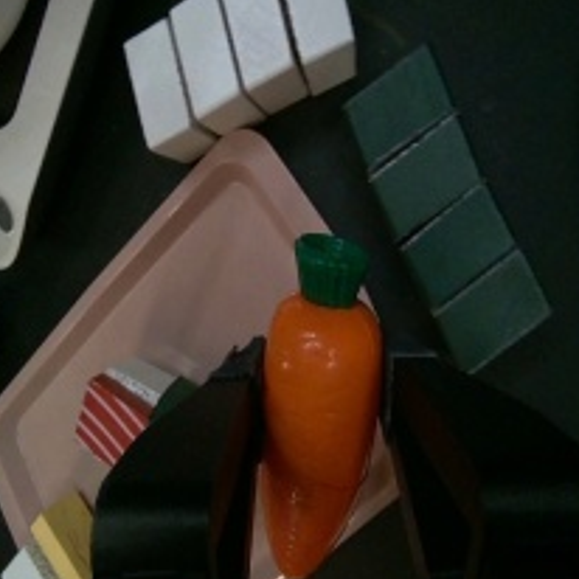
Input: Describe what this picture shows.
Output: A black gripper holds a shiny toy carrot over a pink tray, with white and dark green blocks lined up on a dark surface nearby.
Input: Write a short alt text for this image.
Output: A robot-style gripper holding a plastic carrot above a pink tray.
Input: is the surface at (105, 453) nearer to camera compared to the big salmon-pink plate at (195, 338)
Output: yes
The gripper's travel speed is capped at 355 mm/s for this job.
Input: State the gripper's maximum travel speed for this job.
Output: 355 mm/s
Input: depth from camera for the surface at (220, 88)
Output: 0.179 m
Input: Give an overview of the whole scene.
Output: In dim light, two black gripper fingers hold an orange toy carrot with a green top above a pink tray. A few small items, including a red-and-white striped piece and a yellow block, sit toward the lower left. A row of white blocks and a row of dark green blocks lie on the dark surface beyond the tray, and part of a pale object with a hole shows at the left edge.
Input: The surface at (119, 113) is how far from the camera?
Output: 0.239 m
